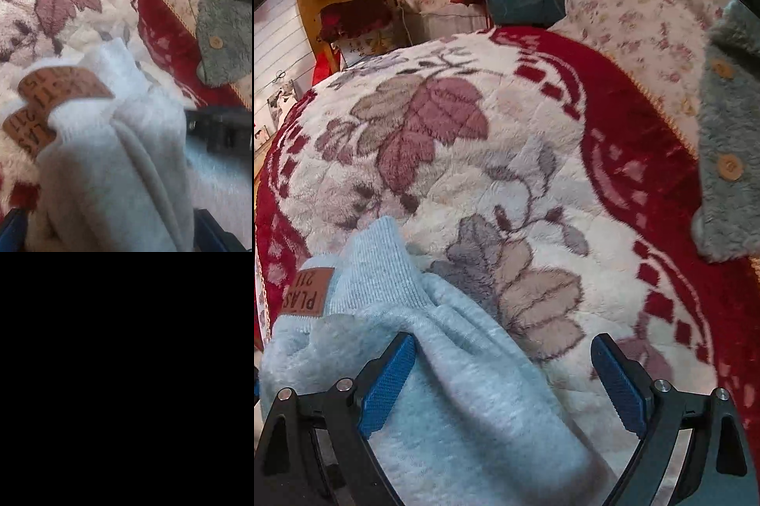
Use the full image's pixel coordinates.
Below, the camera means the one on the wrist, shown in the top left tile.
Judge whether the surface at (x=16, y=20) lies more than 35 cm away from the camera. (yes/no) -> No.
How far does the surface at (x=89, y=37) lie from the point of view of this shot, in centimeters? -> 23.6 cm.
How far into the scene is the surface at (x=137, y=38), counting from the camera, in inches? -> 12.5 in.
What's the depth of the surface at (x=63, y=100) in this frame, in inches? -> 4.0 in.
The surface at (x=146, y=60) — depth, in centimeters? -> 31.9 cm.
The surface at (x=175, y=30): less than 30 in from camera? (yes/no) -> Yes.
